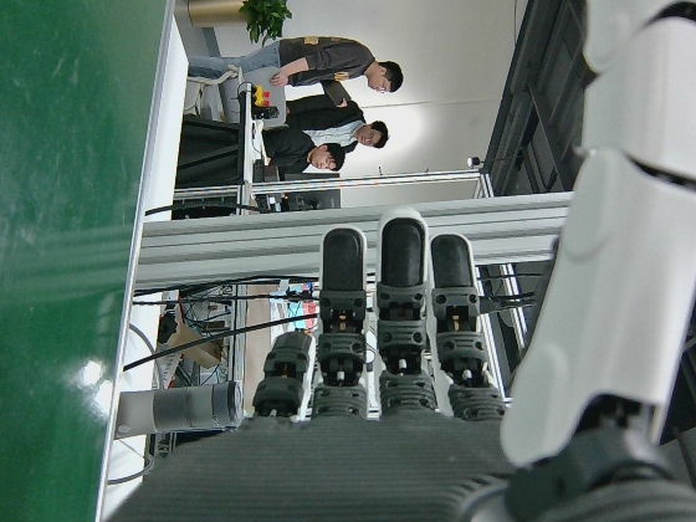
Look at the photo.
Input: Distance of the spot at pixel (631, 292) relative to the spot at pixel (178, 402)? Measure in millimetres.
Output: Approximately 967 mm
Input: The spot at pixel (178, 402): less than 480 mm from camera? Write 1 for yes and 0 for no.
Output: 0
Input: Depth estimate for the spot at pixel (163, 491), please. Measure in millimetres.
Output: Approximately 81 mm
